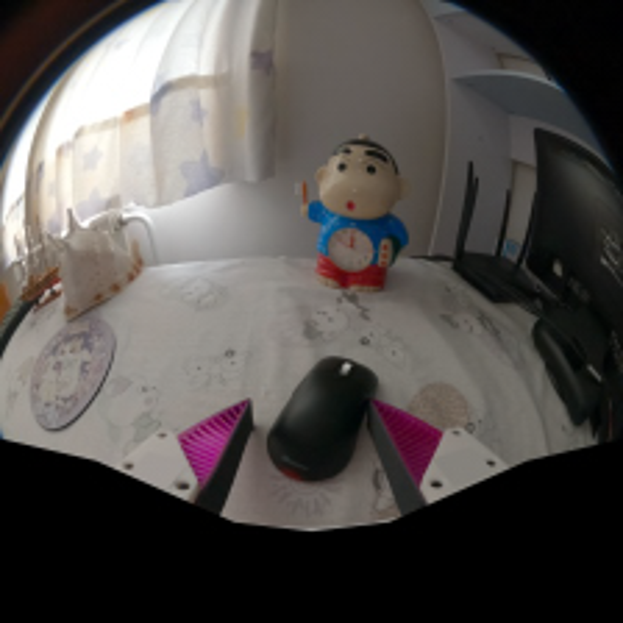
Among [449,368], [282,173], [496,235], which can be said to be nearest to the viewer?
[449,368]

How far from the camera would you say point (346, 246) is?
12.81 inches

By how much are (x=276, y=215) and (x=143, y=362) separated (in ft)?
1.683

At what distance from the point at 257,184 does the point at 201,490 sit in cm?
64.9

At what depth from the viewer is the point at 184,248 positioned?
65.7 centimetres

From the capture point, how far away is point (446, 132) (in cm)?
44.5

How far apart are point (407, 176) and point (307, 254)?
366 millimetres

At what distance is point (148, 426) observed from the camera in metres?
0.168

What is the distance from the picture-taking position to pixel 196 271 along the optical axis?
40.4cm

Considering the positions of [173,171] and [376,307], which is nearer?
[376,307]

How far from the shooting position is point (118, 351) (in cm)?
23.6

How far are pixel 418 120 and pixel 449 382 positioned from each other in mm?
636

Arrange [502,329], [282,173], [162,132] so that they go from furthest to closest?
[282,173], [162,132], [502,329]

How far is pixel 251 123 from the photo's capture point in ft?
1.295

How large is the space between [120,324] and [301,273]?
0.996 feet

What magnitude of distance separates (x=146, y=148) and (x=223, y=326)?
1.702 ft

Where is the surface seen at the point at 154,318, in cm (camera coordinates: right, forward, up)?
(-22.4, 29.4, -1.1)

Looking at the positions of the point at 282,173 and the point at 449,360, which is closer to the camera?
the point at 449,360

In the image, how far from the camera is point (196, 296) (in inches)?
13.37

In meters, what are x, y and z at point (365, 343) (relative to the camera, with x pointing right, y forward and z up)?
(0.062, 0.274, -0.038)

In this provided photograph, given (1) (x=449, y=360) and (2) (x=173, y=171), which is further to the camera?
(2) (x=173, y=171)

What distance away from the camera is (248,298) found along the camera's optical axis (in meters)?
0.337

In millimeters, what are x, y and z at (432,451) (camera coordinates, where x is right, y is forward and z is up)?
(53, 84, -63)
